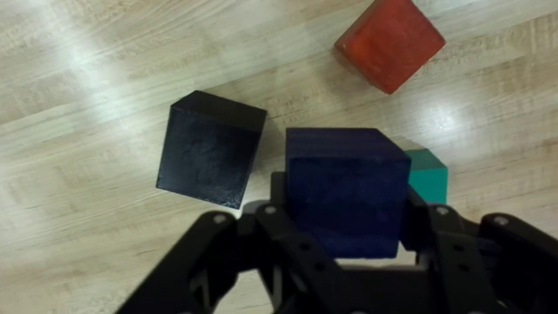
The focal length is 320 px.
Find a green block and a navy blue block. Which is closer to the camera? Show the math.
Green block: pixel (429, 185), depth: about 25.3 cm
Navy blue block: pixel (347, 192), depth: about 13.6 cm
Comparison: 13.6 < 25.3
Answer: navy blue block
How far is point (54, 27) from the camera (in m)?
0.270
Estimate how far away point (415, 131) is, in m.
0.285
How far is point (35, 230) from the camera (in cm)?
34.2
